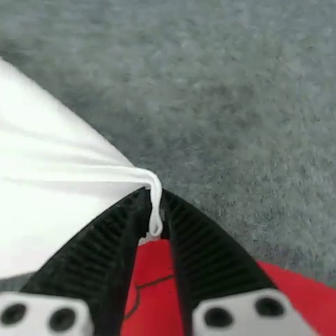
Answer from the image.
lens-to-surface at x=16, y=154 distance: 16.6 cm.
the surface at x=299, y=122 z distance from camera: 26.2 cm.
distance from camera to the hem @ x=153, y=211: 13.3 cm.
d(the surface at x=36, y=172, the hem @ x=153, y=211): 7.2 cm.
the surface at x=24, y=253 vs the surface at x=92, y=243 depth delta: 6.2 cm.
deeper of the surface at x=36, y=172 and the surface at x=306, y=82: The surface at x=306, y=82.
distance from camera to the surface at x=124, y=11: 22.6 cm.
